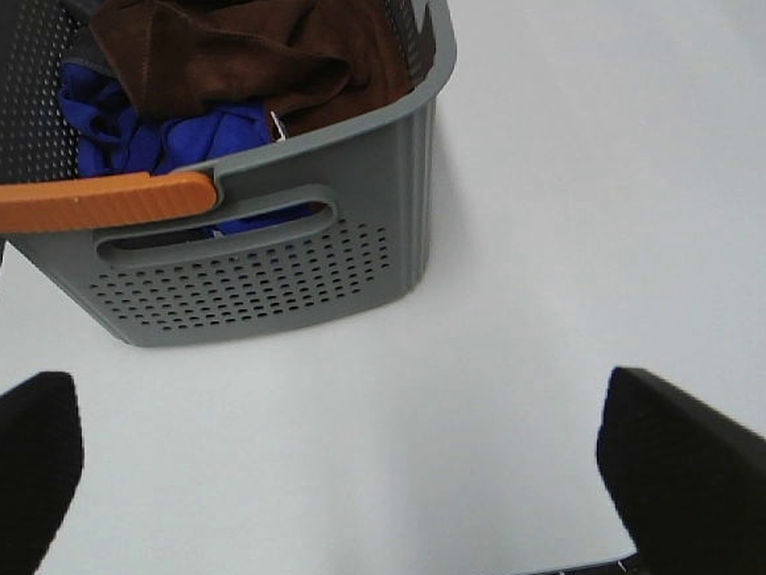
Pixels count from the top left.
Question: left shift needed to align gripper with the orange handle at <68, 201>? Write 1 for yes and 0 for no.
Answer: 1

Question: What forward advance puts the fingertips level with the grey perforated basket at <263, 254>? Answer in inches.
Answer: Something like 8.9 in.

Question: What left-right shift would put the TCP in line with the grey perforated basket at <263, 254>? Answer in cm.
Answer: About 3.9 cm left.

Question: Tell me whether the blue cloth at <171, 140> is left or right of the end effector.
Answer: I'd say left.

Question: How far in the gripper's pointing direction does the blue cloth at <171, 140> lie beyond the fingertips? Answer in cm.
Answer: Something like 35.7 cm.

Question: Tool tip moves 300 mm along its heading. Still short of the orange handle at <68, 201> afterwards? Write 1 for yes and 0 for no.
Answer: 0

